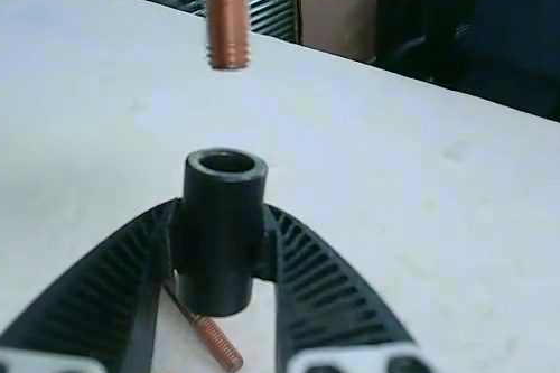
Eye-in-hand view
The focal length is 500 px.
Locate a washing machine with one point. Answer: Not visible
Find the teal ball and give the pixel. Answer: Not found
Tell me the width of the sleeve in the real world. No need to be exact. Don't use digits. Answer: Twenty-two millimetres
